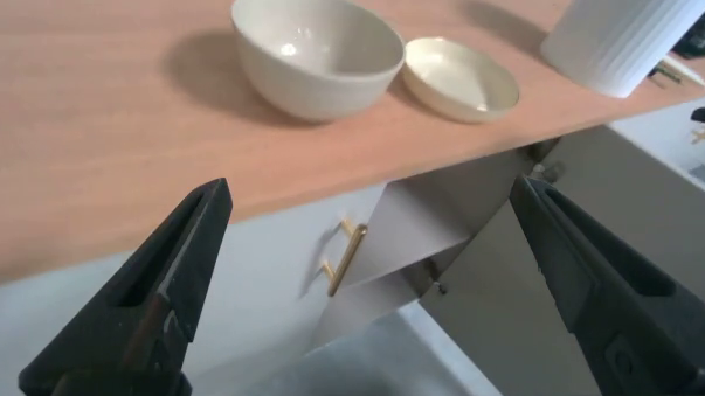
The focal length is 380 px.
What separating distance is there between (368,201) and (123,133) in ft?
0.723

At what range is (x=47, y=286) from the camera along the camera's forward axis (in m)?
0.214

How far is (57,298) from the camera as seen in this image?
0.734 feet

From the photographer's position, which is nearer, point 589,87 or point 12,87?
point 12,87

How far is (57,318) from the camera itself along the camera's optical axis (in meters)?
0.237

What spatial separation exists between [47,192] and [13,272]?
0.055m

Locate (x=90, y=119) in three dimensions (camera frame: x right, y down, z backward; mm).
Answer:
(-186, -56, -265)

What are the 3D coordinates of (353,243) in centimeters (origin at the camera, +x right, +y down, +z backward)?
(0.1, 4.7, -39.6)

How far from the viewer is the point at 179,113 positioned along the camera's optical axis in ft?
0.968

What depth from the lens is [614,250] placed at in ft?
0.304

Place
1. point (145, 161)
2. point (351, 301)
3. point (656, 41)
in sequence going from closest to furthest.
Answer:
point (145, 161), point (656, 41), point (351, 301)

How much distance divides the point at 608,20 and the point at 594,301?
58.2cm

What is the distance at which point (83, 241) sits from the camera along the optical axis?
0.203 meters

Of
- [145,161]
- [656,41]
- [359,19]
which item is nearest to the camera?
[145,161]

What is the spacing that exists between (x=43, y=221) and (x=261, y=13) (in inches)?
9.03

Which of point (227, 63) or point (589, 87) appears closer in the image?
point (227, 63)

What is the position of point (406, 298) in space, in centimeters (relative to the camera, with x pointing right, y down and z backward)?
(14.2, 26.3, -99.1)

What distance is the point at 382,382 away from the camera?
962 millimetres

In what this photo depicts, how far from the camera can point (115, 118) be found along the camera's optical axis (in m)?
0.272

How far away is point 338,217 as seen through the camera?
0.369 meters

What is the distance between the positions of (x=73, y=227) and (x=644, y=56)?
27.23 inches

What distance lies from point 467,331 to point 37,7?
0.926m

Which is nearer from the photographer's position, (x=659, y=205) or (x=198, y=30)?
(x=198, y=30)
